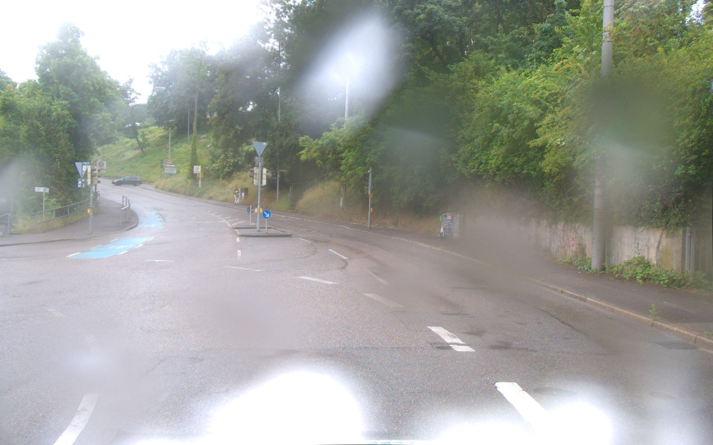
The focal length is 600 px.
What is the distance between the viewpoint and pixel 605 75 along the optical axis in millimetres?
15226

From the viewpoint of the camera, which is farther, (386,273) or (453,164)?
(453,164)

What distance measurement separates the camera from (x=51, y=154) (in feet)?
107

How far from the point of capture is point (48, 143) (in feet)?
107

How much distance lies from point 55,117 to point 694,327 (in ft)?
108

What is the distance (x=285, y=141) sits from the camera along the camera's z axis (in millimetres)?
50618

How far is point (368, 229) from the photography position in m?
33.4

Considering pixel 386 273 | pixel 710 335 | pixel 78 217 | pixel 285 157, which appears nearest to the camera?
pixel 710 335

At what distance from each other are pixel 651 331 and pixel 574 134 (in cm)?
865

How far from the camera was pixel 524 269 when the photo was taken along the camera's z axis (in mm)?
15325

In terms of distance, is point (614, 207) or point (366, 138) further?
point (366, 138)

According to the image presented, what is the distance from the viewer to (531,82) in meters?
18.6

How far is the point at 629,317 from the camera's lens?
9.45 m

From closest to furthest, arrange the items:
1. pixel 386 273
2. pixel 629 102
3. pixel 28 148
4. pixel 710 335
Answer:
pixel 710 335, pixel 629 102, pixel 386 273, pixel 28 148

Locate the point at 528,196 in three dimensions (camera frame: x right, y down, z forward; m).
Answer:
(5.67, -0.72, 20.39)

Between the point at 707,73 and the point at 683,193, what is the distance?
2.65 metres

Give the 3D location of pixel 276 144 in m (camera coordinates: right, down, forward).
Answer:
(-7.27, -6.03, 50.92)

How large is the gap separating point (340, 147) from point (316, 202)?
4.98 metres

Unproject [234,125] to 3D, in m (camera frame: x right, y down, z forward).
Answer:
(-11.22, -7.84, 52.61)

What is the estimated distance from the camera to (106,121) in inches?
1464

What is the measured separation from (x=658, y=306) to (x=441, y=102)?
642 inches

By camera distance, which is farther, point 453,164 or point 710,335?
point 453,164

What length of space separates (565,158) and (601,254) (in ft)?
8.83
